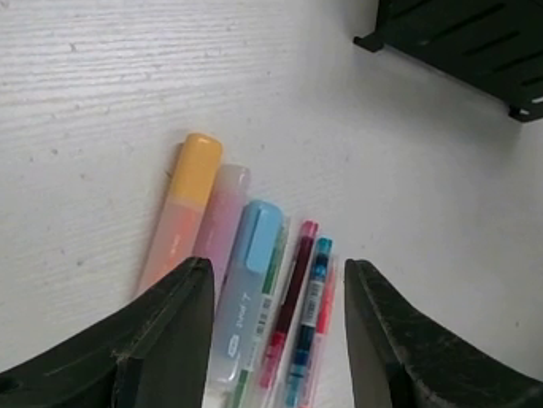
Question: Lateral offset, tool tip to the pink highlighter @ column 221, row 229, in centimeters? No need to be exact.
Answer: To be in line with the pink highlighter @ column 221, row 229, the fingertips should slide 4 cm left.

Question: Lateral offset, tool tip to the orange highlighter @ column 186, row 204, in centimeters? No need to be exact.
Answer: To be in line with the orange highlighter @ column 186, row 204, the fingertips should slide 6 cm left.

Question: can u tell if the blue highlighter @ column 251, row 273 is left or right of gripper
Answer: Aligning the TCP with the blue highlighter @ column 251, row 273 requires a shift to the left.

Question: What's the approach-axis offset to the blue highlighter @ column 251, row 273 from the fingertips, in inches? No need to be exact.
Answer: The forward offset of the blue highlighter @ column 251, row 273 from the gripper's fingertips along the gripper's axis is 5 in.

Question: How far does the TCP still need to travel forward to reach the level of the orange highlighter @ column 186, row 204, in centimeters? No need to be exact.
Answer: The fingertips would draw level with the orange highlighter @ column 186, row 204 after a forward move of 14 cm.

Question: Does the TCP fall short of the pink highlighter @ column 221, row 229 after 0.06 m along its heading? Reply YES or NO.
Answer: YES.

